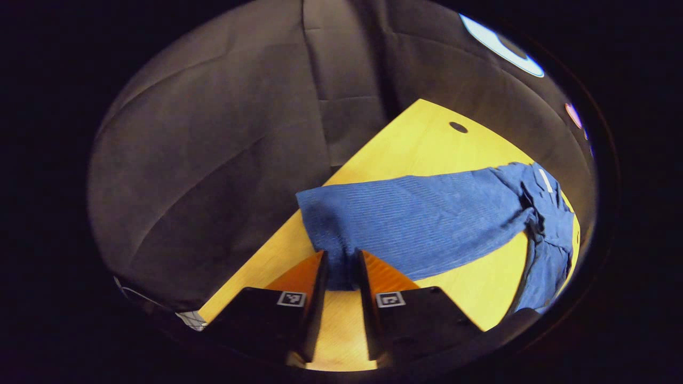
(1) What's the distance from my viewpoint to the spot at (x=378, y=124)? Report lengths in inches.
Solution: 23.1
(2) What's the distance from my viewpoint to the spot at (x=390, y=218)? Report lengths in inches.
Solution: 7.1
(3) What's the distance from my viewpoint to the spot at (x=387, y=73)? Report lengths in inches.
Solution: 15.5
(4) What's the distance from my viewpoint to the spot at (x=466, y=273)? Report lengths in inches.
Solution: 5.4
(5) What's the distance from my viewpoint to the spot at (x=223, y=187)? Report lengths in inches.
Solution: 14.4
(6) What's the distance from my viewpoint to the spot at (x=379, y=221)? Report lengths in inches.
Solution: 7.0
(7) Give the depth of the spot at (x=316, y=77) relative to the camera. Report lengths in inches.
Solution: 15.4
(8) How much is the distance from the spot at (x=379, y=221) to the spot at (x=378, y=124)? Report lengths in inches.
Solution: 21.3
